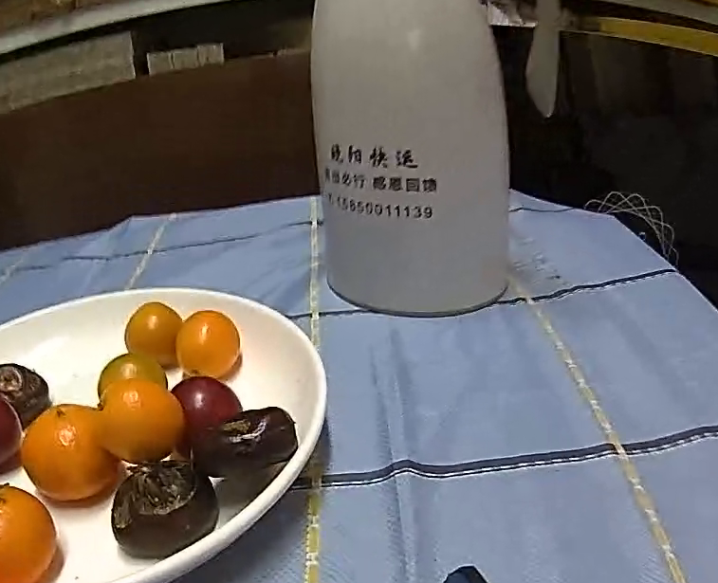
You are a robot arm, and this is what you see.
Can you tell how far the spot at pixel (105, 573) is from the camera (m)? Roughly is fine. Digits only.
0.19
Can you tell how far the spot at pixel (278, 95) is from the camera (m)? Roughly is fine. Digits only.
1.12
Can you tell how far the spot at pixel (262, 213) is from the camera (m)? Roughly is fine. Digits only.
0.60
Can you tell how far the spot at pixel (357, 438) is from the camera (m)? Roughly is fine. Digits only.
0.29
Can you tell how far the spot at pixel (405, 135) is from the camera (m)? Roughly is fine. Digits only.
0.36
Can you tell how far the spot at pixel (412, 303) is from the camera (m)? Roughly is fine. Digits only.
0.40
